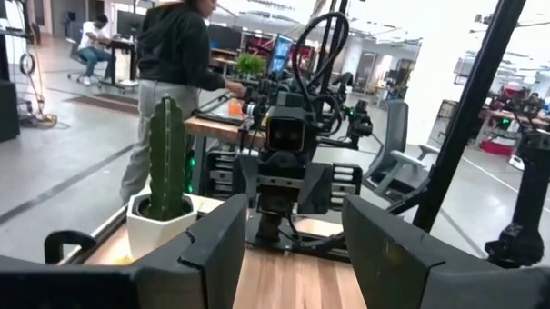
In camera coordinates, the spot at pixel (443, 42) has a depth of 16 feet.
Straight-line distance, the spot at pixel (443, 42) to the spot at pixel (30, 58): 19 feet.
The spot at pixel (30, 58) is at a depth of 12 feet.
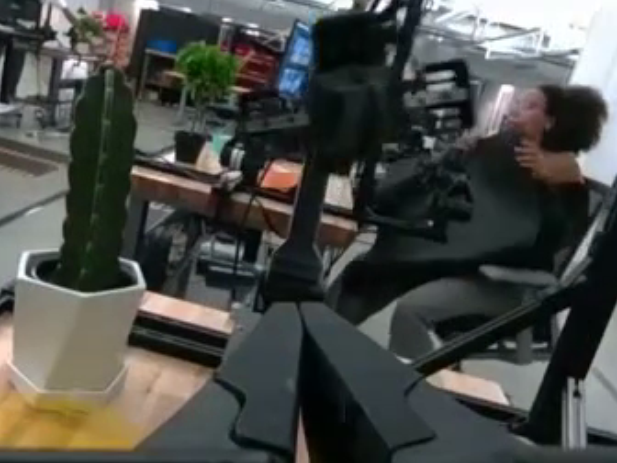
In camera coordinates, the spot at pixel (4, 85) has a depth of 18 feet.
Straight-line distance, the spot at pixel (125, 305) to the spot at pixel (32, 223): 11 feet.
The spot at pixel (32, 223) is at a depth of 11 feet.
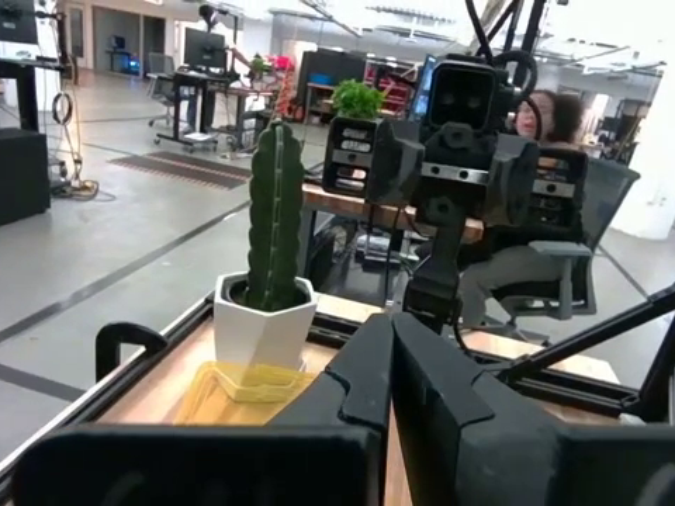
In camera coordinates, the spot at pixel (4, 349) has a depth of 6 feet.
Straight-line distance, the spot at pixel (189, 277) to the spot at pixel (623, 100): 16 feet.
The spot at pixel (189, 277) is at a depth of 9 feet.
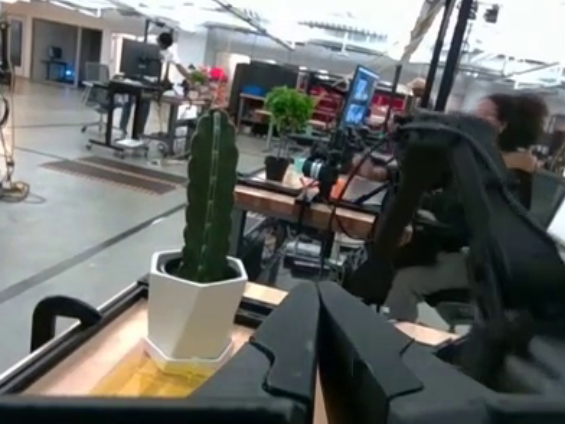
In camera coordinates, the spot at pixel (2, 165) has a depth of 13 feet.
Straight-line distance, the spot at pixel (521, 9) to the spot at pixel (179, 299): 18 feet.
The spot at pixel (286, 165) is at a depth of 7 feet.
